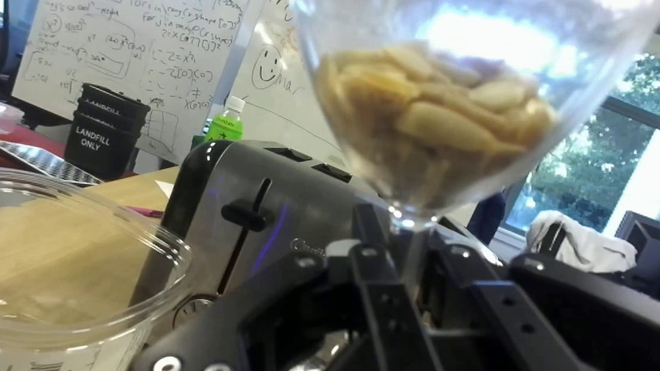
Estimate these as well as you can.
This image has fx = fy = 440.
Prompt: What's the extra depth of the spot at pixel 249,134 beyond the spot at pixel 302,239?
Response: 85.2 cm.

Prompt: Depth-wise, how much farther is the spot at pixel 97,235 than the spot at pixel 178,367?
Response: 45.1 cm.

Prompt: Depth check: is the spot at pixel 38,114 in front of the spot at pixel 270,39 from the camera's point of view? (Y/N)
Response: N.

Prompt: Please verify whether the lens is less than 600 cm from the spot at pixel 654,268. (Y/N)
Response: Y.

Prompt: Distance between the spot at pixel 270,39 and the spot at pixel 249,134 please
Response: 25.5 cm.

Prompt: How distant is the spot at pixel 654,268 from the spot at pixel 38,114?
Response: 338.9 cm.

